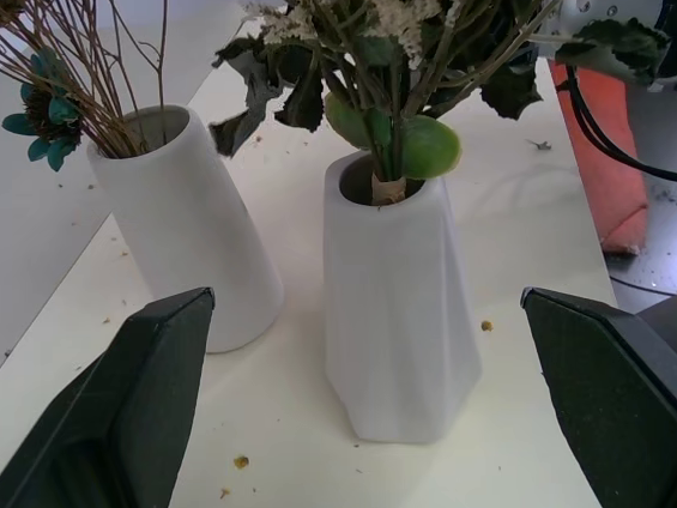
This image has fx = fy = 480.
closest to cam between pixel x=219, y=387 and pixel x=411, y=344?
pixel x=411, y=344
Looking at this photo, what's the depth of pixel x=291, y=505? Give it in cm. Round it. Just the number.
22
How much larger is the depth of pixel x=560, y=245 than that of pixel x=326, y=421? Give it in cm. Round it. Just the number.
7
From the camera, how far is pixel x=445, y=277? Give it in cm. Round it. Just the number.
17
